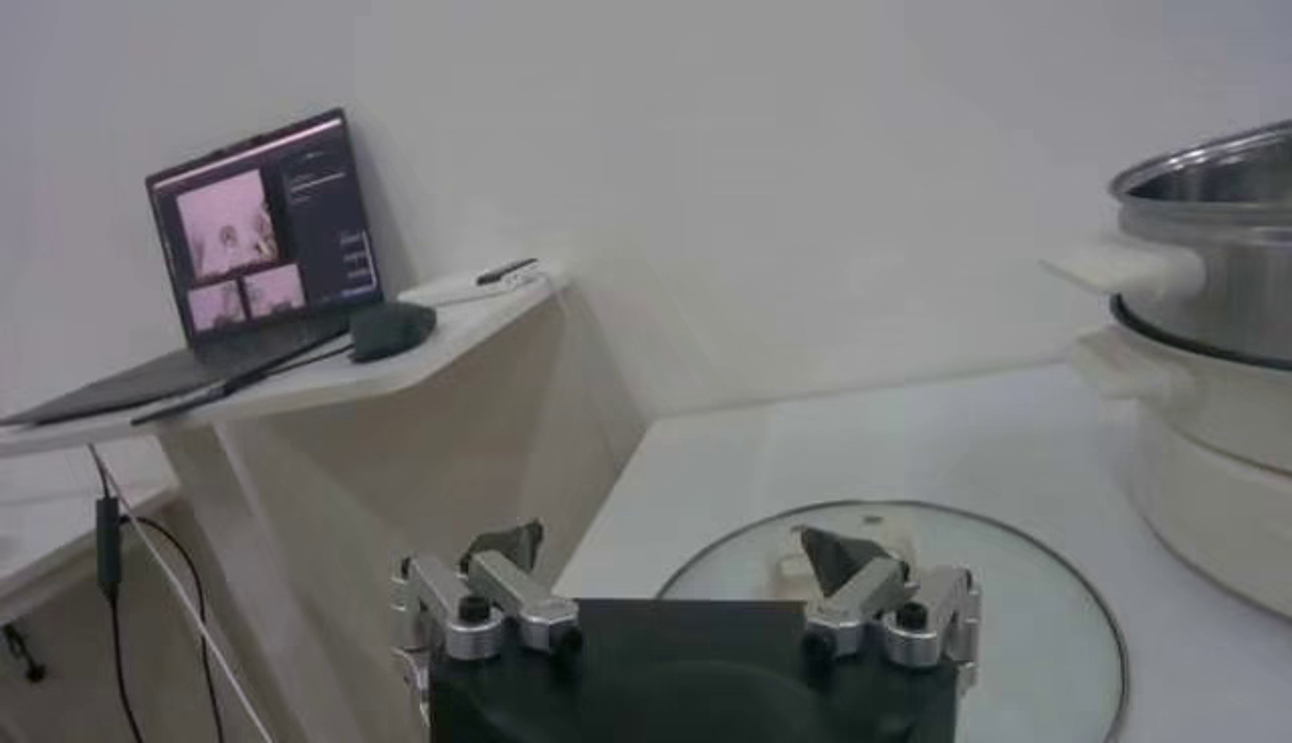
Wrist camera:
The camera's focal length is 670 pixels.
Operator: The laptop at 257,206 or the handle at 1127,372: which one is nearer the camera?
Robot: The handle.
Operator: Find the distance between the handle at 1127,372 and the laptop at 257,206. I need it in m. A rough figure will do.
Robot: 0.94 metres.
